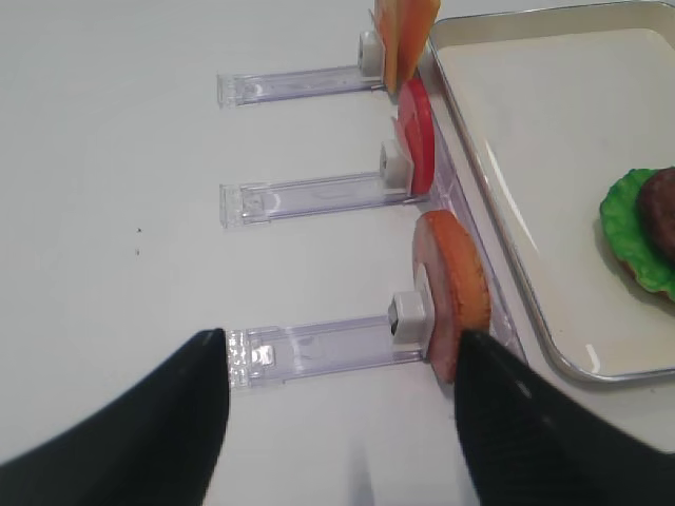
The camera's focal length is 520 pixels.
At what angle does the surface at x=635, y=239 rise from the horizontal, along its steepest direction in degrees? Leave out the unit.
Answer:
4
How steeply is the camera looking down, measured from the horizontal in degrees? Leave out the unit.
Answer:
57
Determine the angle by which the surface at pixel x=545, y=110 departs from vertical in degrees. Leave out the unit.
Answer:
89
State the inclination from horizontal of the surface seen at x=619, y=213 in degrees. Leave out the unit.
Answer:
2
